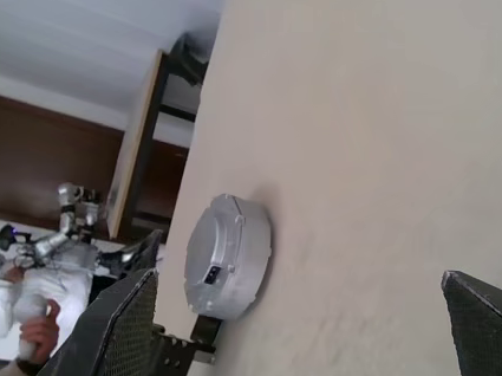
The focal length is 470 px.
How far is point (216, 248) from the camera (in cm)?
33.6
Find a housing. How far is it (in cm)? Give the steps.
Pixel: (227, 255)
Endpoints: (210, 315), (244, 200)
Size in pixels = √((244 - 210)² + (315 - 200)²) = 120 px
Physical size ≈ 9.0 cm
Distance from the camera = focal length × physical size / size in pixels = 470 × 9.0 / 120 = 35.2 cm
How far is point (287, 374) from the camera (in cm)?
27.1
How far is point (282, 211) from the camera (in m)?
0.33
